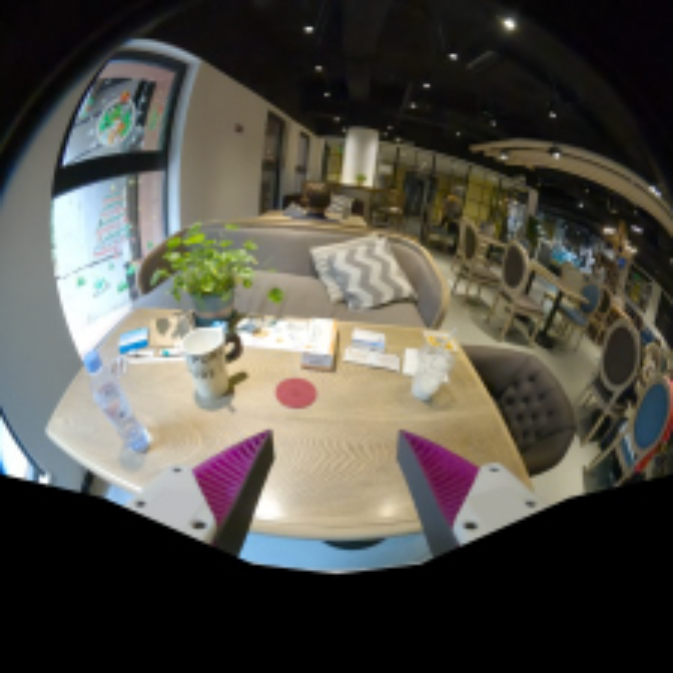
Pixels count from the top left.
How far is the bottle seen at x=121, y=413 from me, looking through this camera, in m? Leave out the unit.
0.305
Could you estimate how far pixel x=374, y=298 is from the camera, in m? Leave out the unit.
1.405
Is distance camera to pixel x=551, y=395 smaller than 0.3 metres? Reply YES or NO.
NO.
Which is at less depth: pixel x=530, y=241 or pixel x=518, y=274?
pixel x=518, y=274
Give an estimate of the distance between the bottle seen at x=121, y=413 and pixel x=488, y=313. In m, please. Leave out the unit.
3.424
